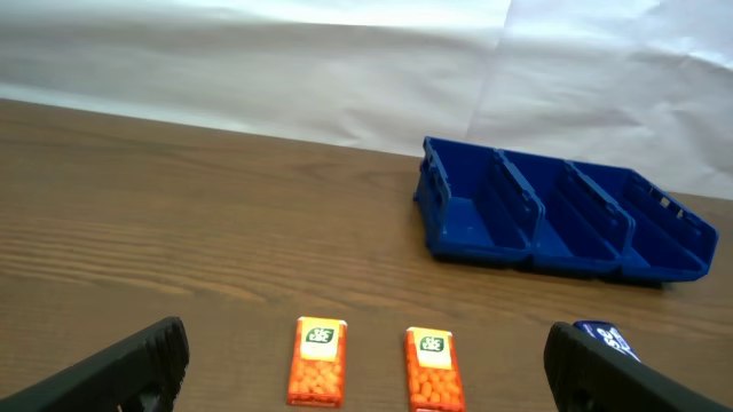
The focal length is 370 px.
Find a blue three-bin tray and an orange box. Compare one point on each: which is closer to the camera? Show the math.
Blue three-bin tray: at (528, 211), depth ~ 38.5 cm
Orange box: at (318, 353), depth ~ 27.3 cm
Comparison: 27.3 < 38.5
Closer to the camera: orange box
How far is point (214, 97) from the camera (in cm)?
57.2
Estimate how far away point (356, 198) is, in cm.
48.5
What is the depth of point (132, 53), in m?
0.54
